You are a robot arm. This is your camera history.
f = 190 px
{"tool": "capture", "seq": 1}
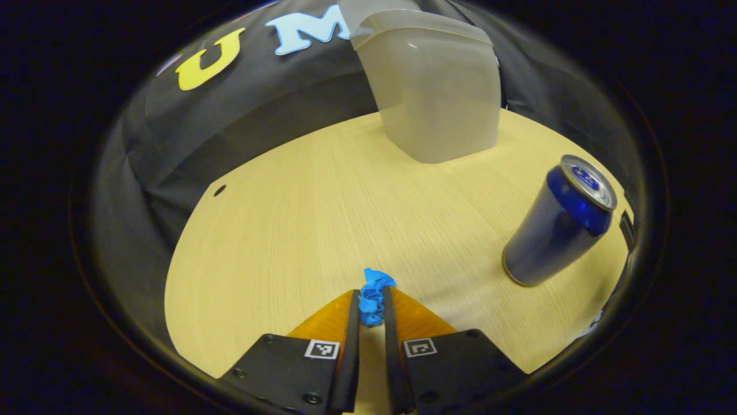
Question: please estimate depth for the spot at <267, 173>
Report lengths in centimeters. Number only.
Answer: 41.6

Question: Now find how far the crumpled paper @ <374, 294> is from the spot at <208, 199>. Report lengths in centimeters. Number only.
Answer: 63.4

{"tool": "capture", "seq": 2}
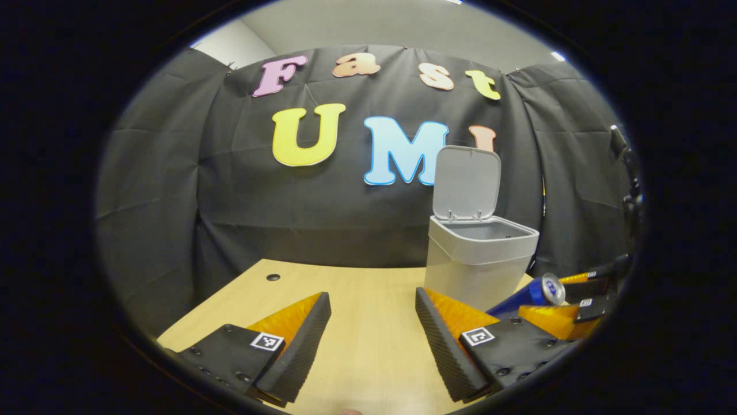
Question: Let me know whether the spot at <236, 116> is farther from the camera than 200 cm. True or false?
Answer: false

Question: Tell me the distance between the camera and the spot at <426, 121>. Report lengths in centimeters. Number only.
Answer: 69.7

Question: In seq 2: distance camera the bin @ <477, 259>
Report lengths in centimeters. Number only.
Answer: 28.3

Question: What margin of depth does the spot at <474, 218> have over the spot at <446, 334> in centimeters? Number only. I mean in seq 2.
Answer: 39.2

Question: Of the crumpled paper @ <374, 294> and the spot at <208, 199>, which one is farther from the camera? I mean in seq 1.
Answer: spot at <208, 199>

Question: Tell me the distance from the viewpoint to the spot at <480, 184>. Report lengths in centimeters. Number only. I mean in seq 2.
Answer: 45.0

